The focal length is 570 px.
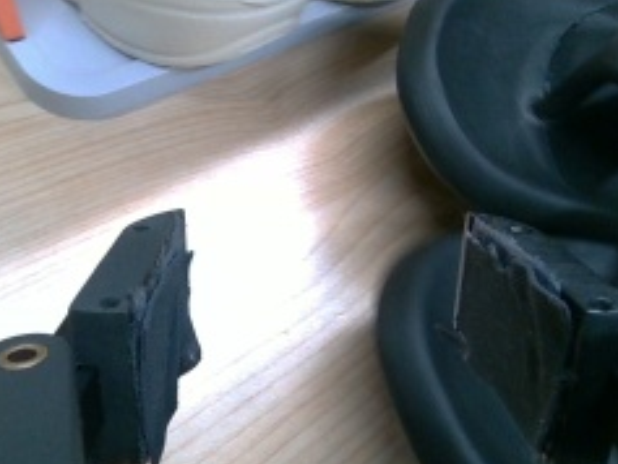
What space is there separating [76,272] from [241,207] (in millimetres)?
59

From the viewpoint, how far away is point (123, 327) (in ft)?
0.232

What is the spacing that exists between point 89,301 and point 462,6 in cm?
19.5

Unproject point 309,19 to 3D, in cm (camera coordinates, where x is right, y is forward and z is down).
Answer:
(0.0, 23.4, -8.7)

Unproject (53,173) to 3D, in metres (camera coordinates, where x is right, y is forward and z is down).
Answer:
(-0.082, 0.177, -0.019)

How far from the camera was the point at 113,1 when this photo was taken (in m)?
0.179

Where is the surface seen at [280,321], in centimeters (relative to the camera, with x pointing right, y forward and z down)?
(-1.0, 18.1, 2.9)

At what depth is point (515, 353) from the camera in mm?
89

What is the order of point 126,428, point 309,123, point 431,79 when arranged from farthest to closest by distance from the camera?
point 309,123 → point 431,79 → point 126,428

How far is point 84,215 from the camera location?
0.175 metres

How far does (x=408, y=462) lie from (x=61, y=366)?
137 millimetres

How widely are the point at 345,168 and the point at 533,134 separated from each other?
68 mm

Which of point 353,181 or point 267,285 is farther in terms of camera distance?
point 353,181

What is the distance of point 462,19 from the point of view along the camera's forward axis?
21.9 cm

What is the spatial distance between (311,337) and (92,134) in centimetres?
10.1

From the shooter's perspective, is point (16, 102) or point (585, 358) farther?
point (16, 102)

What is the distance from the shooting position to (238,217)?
194 mm

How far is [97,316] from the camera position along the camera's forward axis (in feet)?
0.230

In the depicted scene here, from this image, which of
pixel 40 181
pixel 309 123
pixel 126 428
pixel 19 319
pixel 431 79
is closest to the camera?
pixel 126 428

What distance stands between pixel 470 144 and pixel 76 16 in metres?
0.144

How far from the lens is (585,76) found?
201 mm

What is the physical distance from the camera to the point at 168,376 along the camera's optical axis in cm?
8.8

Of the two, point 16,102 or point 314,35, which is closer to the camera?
point 16,102
